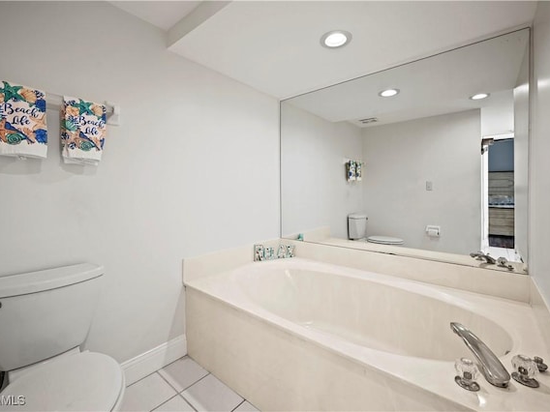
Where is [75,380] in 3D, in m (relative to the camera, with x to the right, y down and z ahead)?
(-0.78, 0.68, 0.99)

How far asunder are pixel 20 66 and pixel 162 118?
0.70 meters

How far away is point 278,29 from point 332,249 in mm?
1739

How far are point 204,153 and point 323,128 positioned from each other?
125 centimetres

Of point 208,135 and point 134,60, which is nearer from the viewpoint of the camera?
point 134,60

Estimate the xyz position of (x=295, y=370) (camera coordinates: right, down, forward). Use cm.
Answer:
(10, 80, 125)

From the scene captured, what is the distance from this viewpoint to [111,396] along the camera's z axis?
3.06 feet

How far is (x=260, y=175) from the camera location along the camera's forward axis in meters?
2.45

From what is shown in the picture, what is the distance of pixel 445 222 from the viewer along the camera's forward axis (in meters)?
1.93

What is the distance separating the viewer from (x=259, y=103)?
2.45 meters

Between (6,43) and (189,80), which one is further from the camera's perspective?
(189,80)

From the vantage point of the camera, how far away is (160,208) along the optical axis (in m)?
1.73

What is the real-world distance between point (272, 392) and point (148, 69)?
2063 mm

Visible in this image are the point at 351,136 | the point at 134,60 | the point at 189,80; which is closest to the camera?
the point at 134,60

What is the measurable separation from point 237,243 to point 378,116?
5.30 ft

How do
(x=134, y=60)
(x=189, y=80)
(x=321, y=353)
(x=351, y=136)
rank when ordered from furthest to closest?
1. (x=351, y=136)
2. (x=189, y=80)
3. (x=134, y=60)
4. (x=321, y=353)

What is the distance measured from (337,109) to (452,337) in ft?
6.44

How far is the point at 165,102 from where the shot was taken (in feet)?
5.71

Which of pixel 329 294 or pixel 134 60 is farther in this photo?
pixel 329 294

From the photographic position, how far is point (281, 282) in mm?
2240

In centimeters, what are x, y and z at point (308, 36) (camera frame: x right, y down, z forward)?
(21, -106, 162)

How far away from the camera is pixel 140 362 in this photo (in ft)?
5.39

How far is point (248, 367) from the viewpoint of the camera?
1.46 metres
